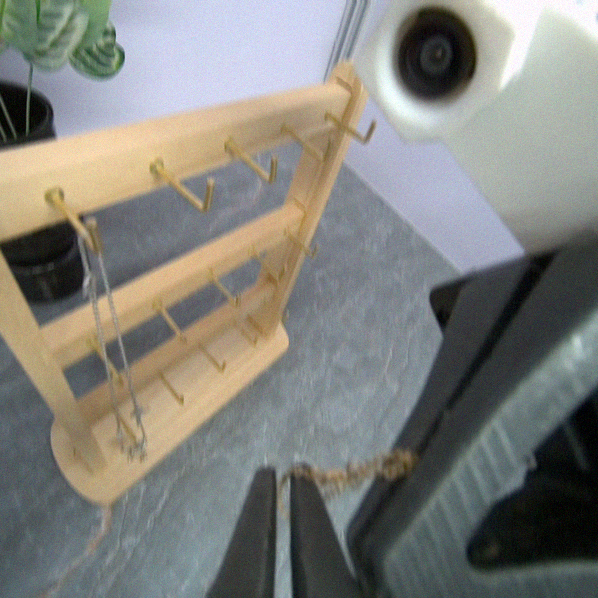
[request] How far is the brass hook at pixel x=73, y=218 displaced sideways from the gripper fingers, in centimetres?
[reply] left 6.8cm
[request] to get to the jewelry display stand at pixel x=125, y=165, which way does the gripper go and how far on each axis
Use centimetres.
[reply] left 5.9cm, up 7.1cm and forward 7.6cm
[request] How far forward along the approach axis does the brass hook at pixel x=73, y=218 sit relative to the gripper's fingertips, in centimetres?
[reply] 4.9cm
